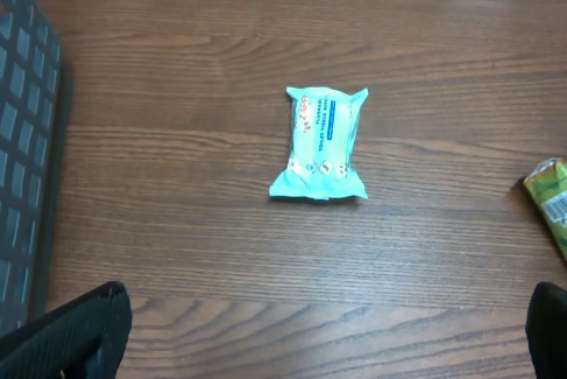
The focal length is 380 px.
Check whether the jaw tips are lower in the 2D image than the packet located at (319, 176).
Yes.
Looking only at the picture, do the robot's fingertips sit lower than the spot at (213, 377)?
No.
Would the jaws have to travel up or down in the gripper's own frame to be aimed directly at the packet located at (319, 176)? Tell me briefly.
Move down.
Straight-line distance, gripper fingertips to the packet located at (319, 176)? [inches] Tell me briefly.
9.7 in, roughly.
